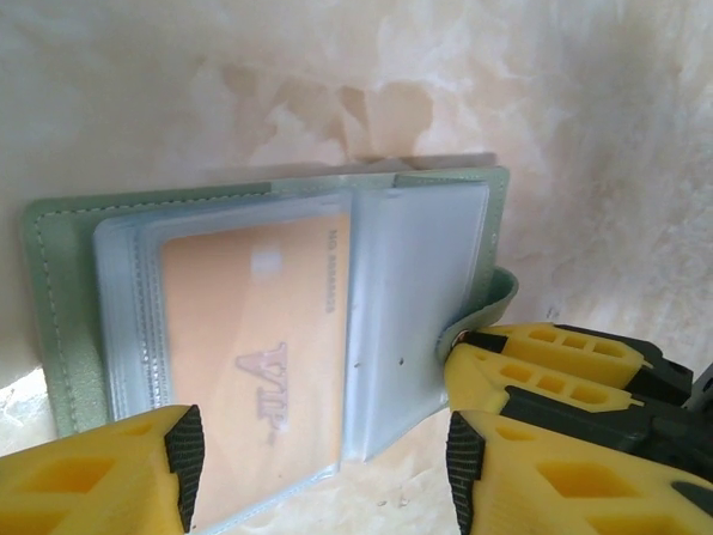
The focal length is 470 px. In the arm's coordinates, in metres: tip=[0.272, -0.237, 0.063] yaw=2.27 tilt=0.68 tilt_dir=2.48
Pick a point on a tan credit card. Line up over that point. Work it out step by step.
Tan credit card: pixel (261, 351)
Where the gripper would land: (232, 352)
Gap right in the picture ≈ 0.009 m
Gap up in the picture ≈ -0.003 m
Picture right, in the arm's axes = (cos(yaw), sin(yaw)) = (cos(2.27), sin(2.27)) = (-0.644, 0.765)
Picture up, in the arm's axes = (-sin(yaw), cos(yaw)) = (-0.765, -0.644)
Move = gap right * picture right + gap up * picture up = 0.009 * (-0.644, 0.765) + (-0.003) * (-0.765, -0.644) = (-0.004, 0.009) m
New position = tip + move = (0.272, -0.237) + (-0.004, 0.009) = (0.268, -0.228) m
Length of the move = sqrt((-0.004)^2 + 0.009^2) = 0.010 m
Lined up before the move (within 0.02 m)? 0.010 < 0.02, so yes
